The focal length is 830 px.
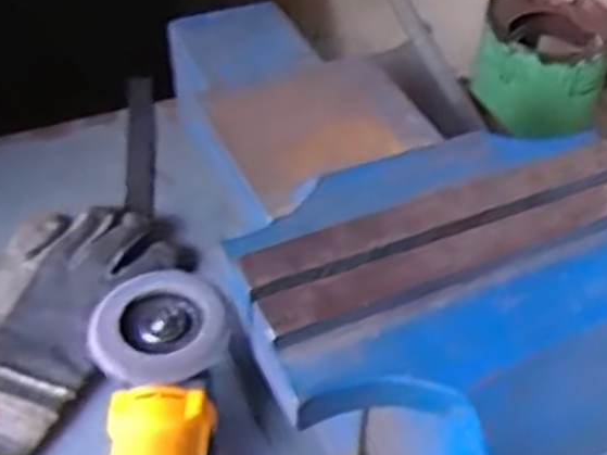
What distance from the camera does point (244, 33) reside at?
28.57 inches

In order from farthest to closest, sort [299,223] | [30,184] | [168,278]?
1. [30,184]
2. [168,278]
3. [299,223]

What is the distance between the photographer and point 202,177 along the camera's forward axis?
0.814m

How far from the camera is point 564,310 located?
414 mm

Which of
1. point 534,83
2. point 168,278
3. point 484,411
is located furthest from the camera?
point 534,83

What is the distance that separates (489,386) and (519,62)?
3.660 feet

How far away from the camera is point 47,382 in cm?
65.8

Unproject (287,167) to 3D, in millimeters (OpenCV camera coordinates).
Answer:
(-10, -42, 585)

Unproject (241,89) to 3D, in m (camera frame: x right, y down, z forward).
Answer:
(-0.046, -0.106, 0.650)

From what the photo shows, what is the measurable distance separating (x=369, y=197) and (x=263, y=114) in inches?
6.81

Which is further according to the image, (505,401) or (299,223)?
(299,223)

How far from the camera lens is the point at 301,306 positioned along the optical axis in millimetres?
395

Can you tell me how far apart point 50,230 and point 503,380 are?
1.622 ft

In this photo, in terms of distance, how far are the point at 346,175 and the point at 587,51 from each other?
1.043 metres

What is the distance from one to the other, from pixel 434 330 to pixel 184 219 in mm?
437

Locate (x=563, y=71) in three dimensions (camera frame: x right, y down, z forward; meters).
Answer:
(0.445, -0.270, 1.382)

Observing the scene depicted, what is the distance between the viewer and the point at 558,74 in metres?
1.383

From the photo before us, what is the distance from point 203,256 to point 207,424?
0.224 metres

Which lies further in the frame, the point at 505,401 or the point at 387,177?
the point at 387,177

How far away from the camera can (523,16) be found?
151.4cm

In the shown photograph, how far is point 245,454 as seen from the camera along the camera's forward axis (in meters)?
0.628

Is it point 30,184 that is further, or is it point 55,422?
point 30,184

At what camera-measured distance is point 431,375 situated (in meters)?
0.389
